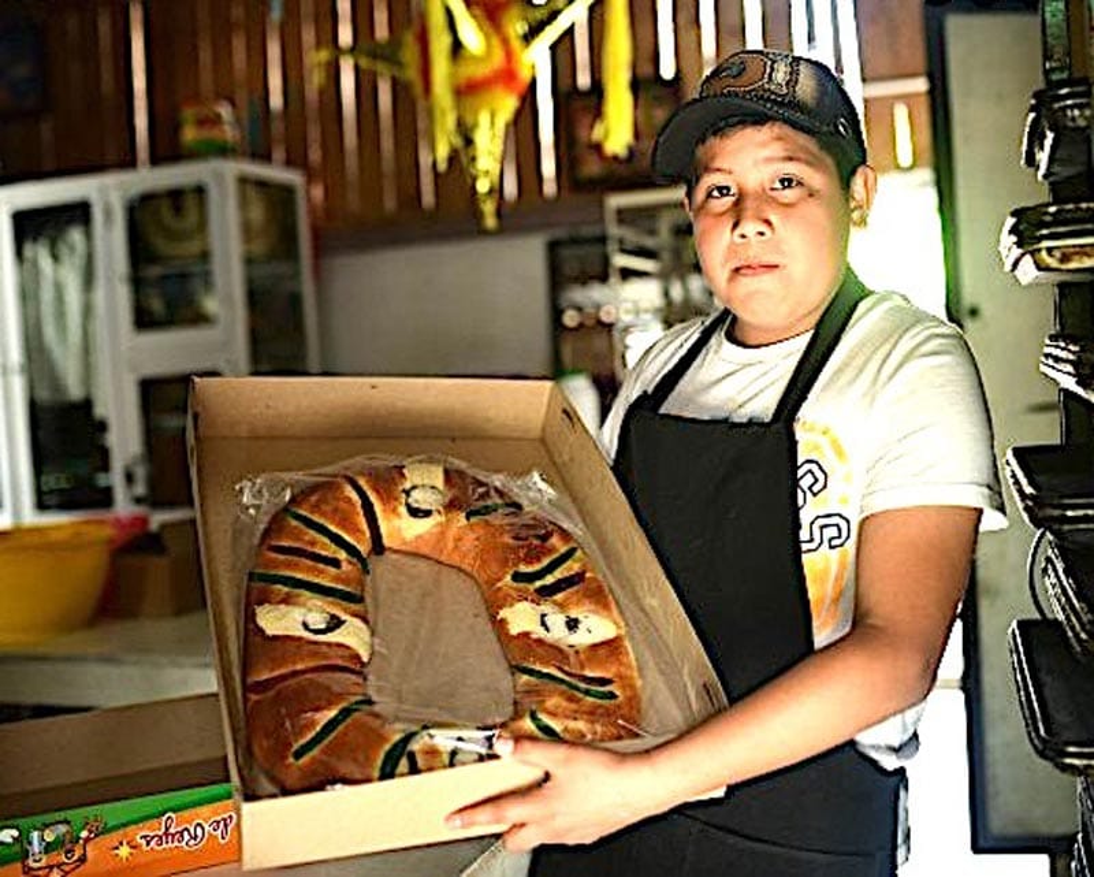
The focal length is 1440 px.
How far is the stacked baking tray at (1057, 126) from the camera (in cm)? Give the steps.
Endpoints: (1056, 83), (1056, 183)
True size ≈ 8.8 cm
Size in pixels = 183 - 83 = 100 px
Distance from the camera = focal length · true size / size in pixels = 1440 · 8.8 / 100 = 126.7 cm
